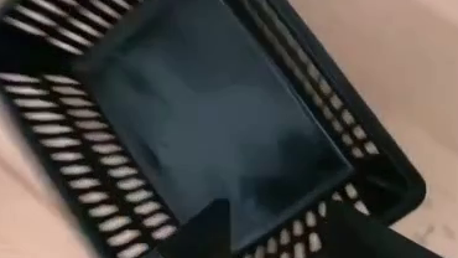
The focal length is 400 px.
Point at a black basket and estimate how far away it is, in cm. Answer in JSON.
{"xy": [183, 104], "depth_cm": 20.0}
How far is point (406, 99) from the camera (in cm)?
17.9
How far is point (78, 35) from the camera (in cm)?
19.4
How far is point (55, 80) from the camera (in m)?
0.194
